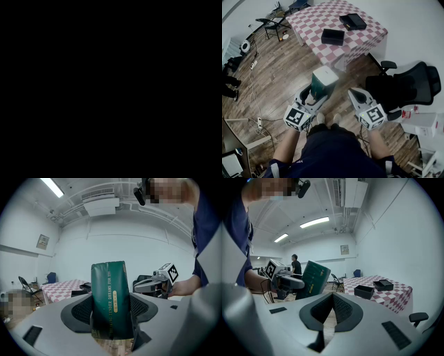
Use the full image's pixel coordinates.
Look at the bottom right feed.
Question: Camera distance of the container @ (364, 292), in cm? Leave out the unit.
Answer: 48.9

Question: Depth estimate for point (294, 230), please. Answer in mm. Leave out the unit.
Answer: 2334

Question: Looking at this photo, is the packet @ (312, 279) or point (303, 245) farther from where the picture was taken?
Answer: point (303, 245)

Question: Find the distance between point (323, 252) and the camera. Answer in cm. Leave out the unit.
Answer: 320.6

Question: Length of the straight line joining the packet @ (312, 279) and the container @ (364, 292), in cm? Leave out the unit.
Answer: 58.0

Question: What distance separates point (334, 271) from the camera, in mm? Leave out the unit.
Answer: 3225

